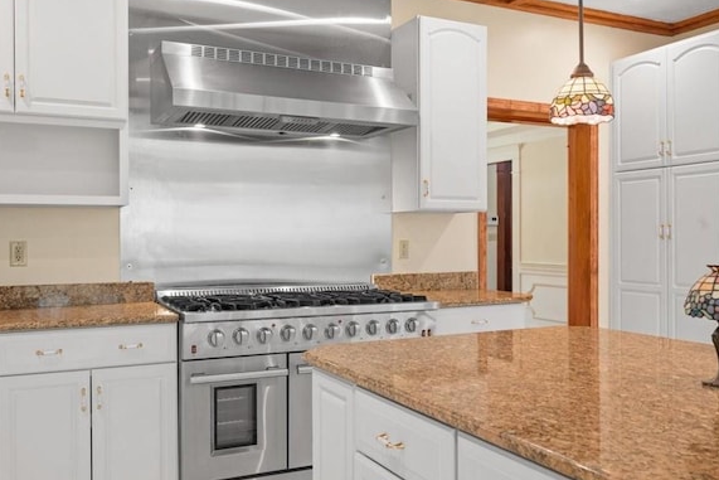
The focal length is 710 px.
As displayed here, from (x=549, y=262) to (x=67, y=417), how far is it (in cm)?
491

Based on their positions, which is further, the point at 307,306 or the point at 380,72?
the point at 380,72

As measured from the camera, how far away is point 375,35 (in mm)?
4233

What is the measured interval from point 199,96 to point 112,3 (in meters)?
0.56

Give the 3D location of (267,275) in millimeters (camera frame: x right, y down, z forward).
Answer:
(-508, 195, 3920)

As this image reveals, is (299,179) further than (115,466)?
Yes

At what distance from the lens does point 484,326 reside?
383 cm

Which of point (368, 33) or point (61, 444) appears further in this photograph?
point (368, 33)

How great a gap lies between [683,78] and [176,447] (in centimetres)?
364

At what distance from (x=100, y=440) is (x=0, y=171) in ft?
4.33

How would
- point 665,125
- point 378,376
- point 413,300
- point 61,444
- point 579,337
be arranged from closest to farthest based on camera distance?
point 378,376
point 579,337
point 61,444
point 413,300
point 665,125

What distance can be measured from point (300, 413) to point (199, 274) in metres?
0.99

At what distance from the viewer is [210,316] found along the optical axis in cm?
304

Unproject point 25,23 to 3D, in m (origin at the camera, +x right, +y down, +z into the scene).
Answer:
(-1.43, -0.93, 3.05)

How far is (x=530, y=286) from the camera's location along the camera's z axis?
7.03 m

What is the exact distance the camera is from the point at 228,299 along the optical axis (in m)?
3.46

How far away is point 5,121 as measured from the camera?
3.09m

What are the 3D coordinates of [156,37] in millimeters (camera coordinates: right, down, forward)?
(-1049, -1049, 3669)

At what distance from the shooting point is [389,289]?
4.25 m

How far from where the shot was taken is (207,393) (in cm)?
308

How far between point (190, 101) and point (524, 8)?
250cm

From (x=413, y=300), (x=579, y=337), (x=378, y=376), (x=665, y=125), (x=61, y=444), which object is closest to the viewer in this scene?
(x=378, y=376)

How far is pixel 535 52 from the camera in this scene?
474 centimetres
